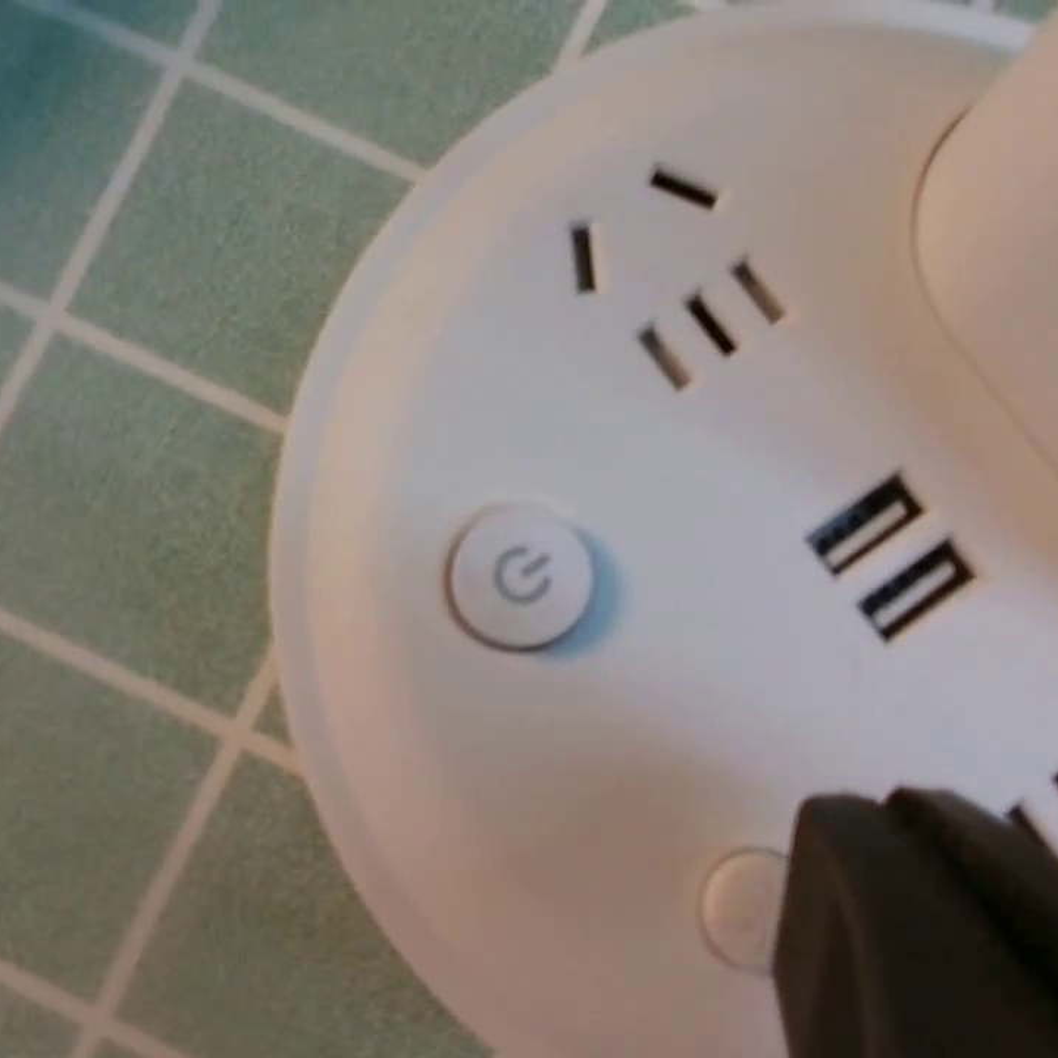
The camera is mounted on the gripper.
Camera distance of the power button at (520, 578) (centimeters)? 14.1 cm
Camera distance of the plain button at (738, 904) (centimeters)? 13.7 cm
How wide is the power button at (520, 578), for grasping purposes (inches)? 0.6 in
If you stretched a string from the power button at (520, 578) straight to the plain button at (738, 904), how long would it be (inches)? 1.6 in
